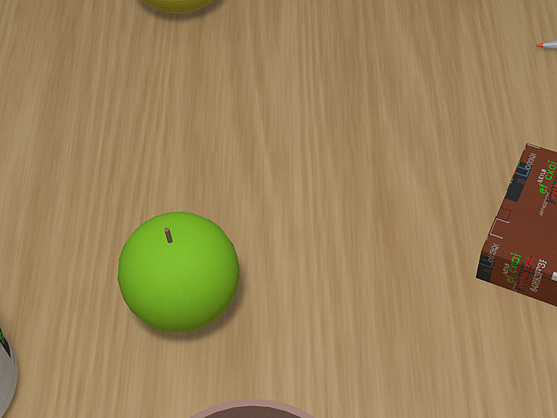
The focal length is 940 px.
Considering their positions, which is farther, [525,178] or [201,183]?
[201,183]

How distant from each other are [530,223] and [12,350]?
275 millimetres

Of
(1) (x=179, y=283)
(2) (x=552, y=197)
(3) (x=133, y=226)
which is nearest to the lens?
(1) (x=179, y=283)

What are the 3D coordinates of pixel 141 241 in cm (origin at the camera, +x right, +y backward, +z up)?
(-6.8, -46.4, -1.6)

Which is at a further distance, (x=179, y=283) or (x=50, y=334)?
(x=50, y=334)

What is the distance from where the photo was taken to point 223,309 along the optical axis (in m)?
0.47

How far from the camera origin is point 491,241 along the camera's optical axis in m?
0.48

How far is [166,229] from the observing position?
0.45 meters

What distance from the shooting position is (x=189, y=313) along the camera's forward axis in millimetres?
459

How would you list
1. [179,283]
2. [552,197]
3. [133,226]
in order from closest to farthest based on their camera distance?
[179,283], [552,197], [133,226]

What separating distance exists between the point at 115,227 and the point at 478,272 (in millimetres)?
204

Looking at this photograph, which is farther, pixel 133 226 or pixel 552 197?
pixel 133 226

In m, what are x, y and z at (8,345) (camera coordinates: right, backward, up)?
(-0.137, -0.475, -0.069)

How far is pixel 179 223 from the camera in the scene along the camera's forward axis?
46.7cm

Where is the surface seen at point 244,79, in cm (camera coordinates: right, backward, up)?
(-2.2, -59.7, 8.2)

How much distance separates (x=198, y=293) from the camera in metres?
0.46

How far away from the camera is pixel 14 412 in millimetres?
474

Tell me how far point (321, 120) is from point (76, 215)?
0.16 metres

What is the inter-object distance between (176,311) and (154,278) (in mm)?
20

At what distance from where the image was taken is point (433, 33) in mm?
610

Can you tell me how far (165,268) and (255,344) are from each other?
0.226 feet

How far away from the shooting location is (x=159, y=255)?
0.46 metres

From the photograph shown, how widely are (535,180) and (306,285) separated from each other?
13.5 centimetres
